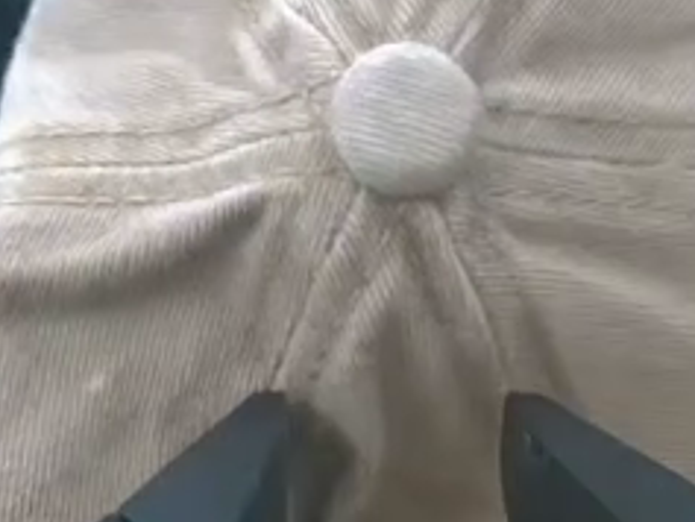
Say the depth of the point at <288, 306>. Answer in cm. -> 11.7
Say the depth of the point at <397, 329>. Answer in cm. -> 11.6
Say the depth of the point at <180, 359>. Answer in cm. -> 11.7
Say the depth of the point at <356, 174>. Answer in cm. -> 11.7
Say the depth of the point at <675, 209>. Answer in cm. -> 12.7
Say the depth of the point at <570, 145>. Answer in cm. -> 12.4
